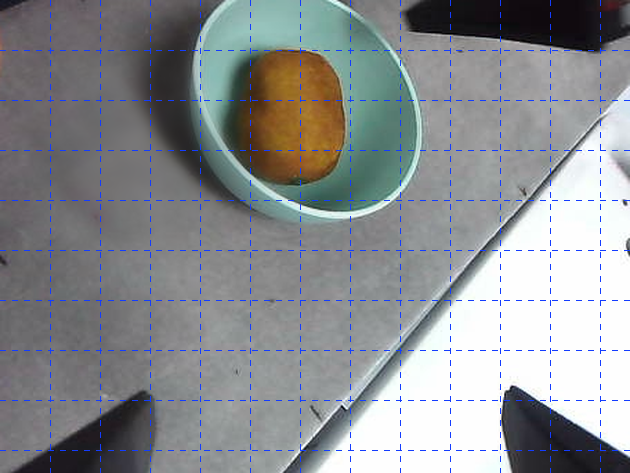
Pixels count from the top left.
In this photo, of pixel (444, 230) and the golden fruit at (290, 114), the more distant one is pixel (444, 230).
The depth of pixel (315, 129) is 0.31 metres.
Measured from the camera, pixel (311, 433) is 0.31 metres away.
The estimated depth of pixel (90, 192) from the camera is 0.29 metres.
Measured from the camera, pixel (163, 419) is 0.28 metres away.
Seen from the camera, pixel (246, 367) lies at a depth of 0.30 metres.
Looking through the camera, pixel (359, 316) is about 0.34 metres away.
